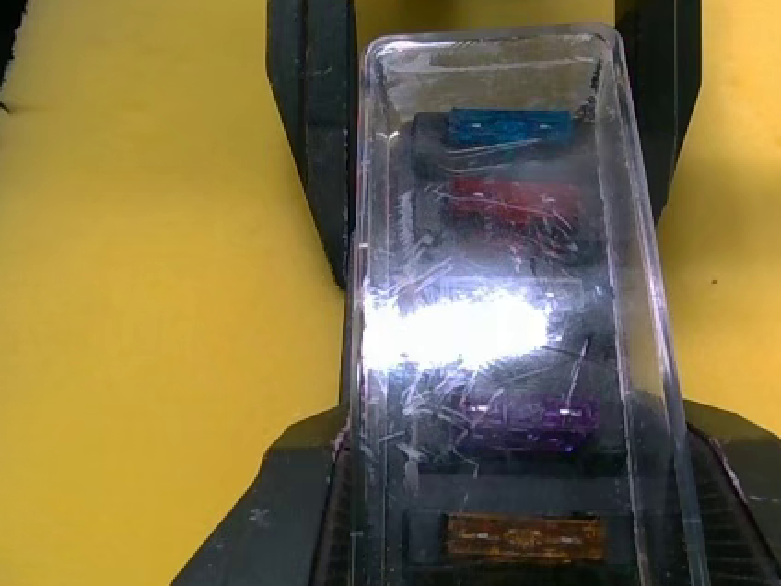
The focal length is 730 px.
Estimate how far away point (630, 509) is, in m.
0.086
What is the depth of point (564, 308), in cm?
9.9
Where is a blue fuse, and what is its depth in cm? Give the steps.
Location: (472, 129)
Edge pixels: (446, 128), (571, 128)
Apparent span = 571 - 446 = 125 px
Actual span ≈ 1.9 cm
Depth = focal length × actual span / apparent span = 730 × 1.9 / 125 = 11.1 cm
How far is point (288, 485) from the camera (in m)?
0.077
